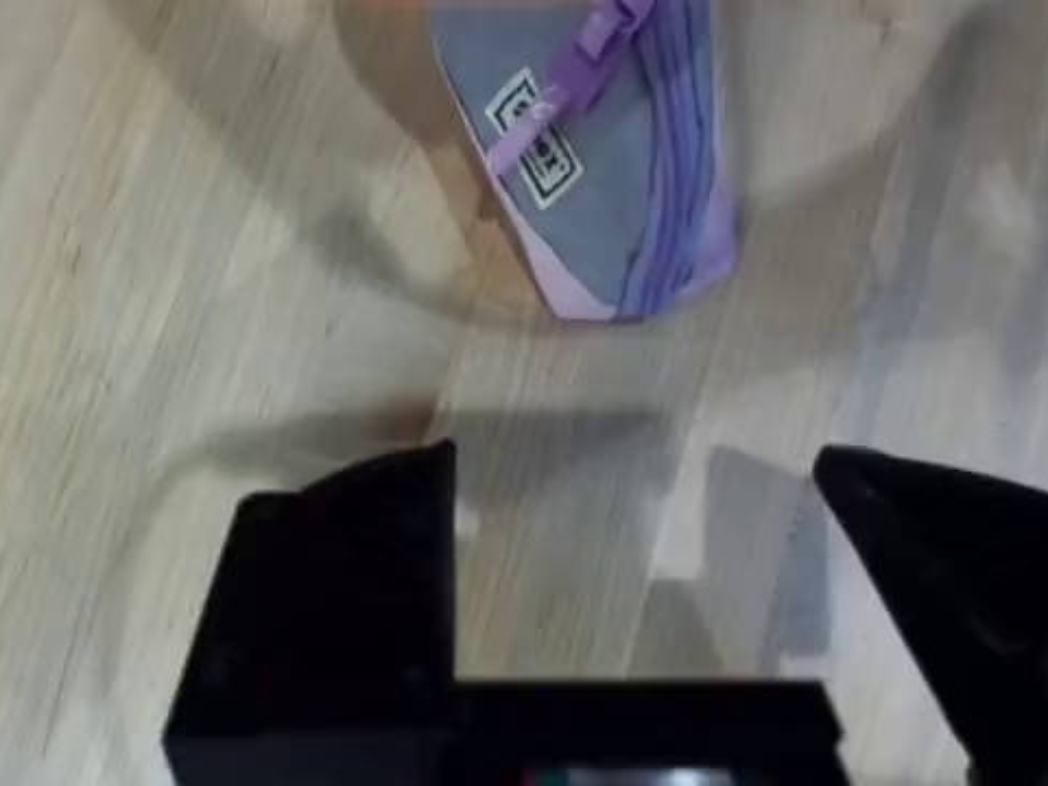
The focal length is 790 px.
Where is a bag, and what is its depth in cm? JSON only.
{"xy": [579, 77], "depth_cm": 22.9}
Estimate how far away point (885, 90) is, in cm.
31.0
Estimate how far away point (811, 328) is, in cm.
29.9
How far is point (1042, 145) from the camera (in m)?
0.31
